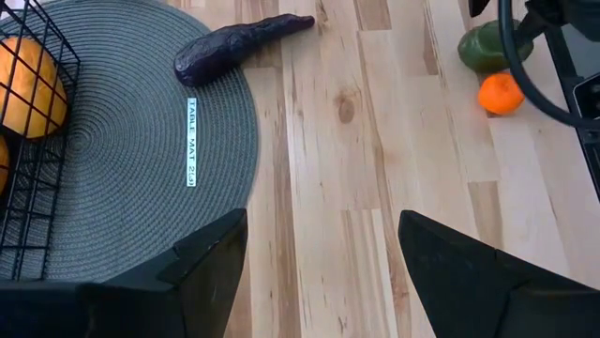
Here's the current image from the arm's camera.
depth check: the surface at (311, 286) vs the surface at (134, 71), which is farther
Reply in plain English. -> The surface at (134, 71), I'd say.
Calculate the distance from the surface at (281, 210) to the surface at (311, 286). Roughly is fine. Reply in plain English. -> About 8 centimetres apart.
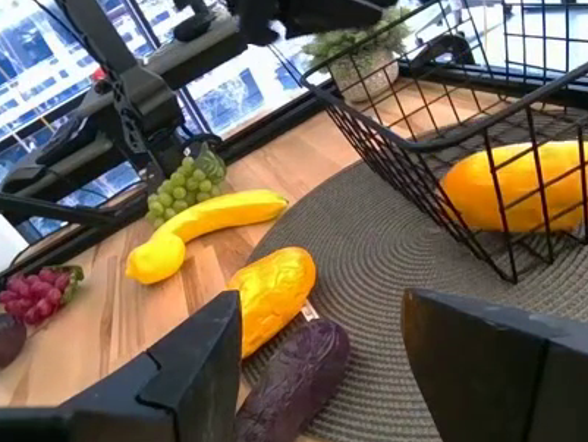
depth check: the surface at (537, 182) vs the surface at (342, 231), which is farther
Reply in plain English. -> The surface at (342, 231), I'd say.
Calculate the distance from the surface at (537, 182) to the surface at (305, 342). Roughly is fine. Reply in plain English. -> About 17 centimetres apart.
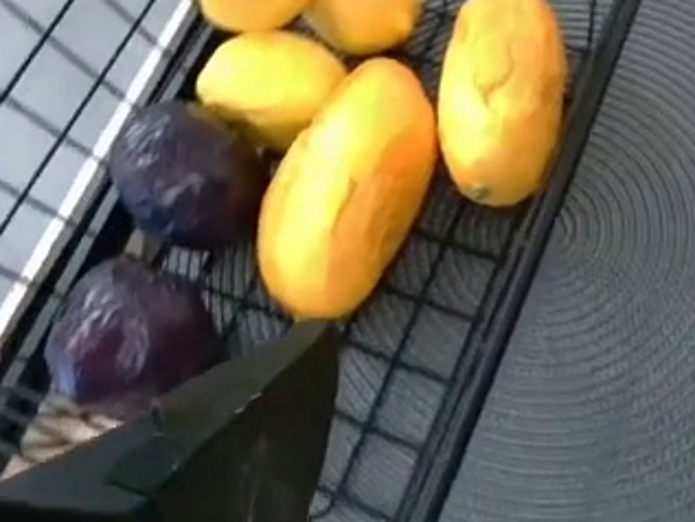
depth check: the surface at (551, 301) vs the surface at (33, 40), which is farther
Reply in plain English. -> The surface at (33, 40), I'd say.
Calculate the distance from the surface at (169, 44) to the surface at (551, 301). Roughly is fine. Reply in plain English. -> About 23 centimetres apart.
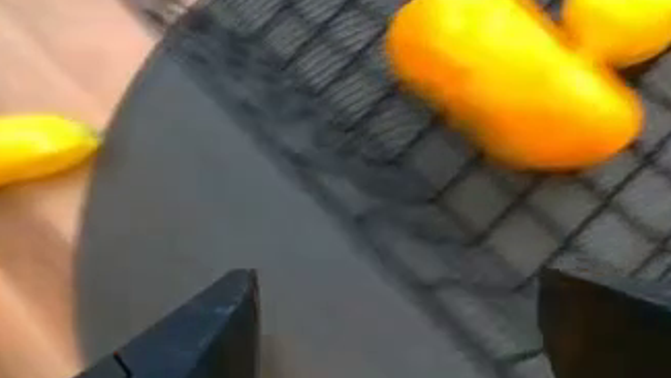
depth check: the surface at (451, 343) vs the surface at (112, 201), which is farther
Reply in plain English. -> The surface at (112, 201), I'd say.
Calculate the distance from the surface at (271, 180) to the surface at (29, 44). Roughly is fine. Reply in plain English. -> About 21 centimetres apart.
